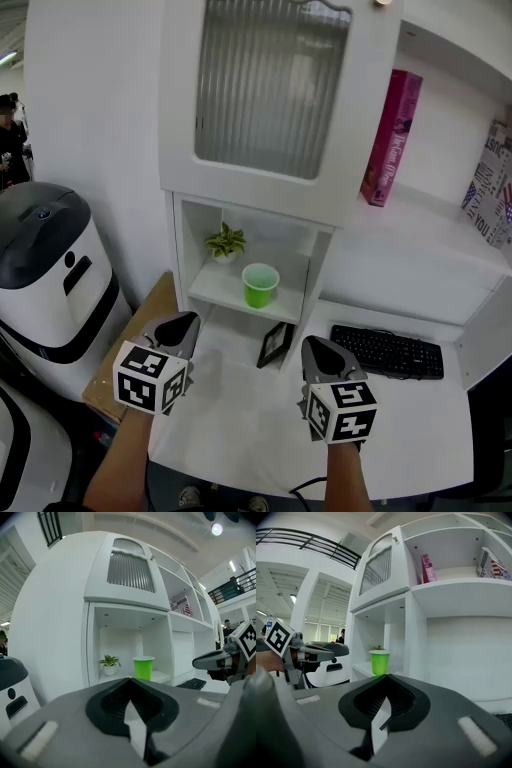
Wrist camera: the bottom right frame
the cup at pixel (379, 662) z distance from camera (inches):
9.2
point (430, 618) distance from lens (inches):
14.2
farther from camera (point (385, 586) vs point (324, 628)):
point (324, 628)
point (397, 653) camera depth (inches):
20.0
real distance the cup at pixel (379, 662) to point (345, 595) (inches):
103.9
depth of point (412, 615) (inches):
6.6
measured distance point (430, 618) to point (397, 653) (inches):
12.0
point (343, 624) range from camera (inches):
185.9
